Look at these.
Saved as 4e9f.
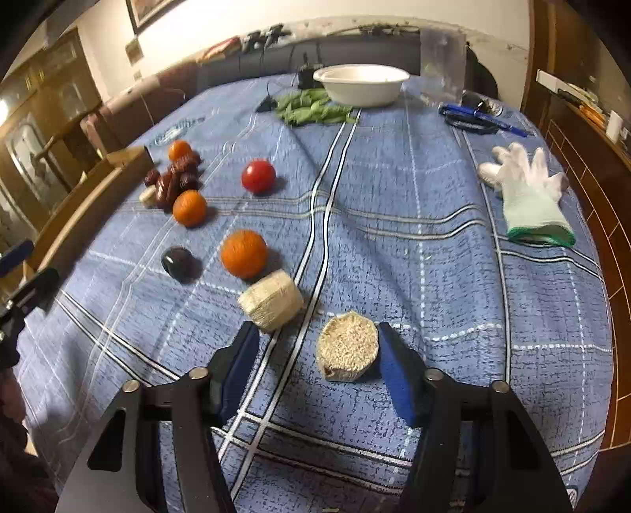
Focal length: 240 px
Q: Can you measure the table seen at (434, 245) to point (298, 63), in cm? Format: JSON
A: {"answer_cm": 131.6}
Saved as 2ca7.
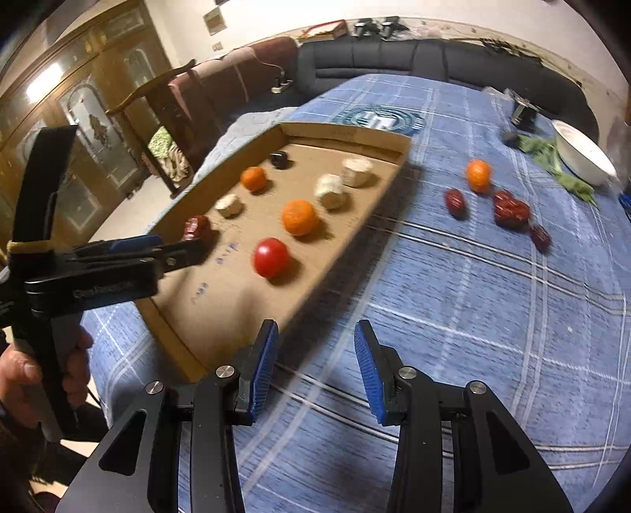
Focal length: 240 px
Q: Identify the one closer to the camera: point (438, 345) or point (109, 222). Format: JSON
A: {"answer": "point (438, 345)"}
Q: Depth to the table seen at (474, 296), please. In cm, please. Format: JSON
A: {"answer_cm": 15.3}
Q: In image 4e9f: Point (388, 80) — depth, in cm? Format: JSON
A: {"answer_cm": 23.8}
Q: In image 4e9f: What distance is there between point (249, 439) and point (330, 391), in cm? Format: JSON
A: {"answer_cm": 4.8}
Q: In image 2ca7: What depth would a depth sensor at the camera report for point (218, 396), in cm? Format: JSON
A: {"answer_cm": 6.4}
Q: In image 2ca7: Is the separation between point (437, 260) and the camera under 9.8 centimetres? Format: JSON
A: {"answer": false}
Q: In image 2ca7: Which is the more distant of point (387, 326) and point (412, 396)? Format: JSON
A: {"answer": "point (387, 326)"}
